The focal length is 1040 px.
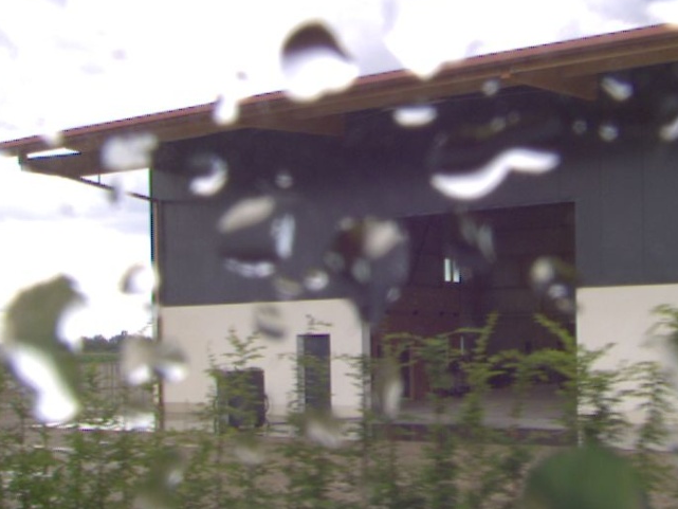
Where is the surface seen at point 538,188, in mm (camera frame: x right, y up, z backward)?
(4807, 1490, -24933)

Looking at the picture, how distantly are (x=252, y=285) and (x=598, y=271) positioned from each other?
10.2 m

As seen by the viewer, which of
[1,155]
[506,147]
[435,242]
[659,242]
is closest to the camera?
[659,242]

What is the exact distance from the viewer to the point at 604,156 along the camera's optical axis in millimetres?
24111

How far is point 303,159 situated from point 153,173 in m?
5.55

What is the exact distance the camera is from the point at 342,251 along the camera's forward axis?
1103 inches

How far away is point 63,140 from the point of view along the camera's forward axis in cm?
2662

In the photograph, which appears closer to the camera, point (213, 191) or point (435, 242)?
point (213, 191)

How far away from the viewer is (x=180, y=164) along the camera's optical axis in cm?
3142

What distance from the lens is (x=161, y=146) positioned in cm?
3187

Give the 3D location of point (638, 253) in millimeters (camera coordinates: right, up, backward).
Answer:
(6821, 15, -23458)

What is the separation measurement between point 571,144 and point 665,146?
2.26 meters

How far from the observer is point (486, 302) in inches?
1953

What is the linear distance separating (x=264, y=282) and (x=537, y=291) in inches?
866

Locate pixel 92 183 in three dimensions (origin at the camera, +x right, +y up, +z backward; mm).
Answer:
(-6817, 1845, -29488)

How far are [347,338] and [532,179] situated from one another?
254 inches

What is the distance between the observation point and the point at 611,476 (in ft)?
22.8

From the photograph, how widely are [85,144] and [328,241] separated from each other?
667 cm

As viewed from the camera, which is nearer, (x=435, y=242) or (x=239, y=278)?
(x=239, y=278)

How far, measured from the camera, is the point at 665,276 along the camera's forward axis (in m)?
23.1

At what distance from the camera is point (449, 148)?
26.4 metres

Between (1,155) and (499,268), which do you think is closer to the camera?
(1,155)

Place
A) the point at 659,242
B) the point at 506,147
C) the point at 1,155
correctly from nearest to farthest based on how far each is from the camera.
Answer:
the point at 659,242, the point at 506,147, the point at 1,155
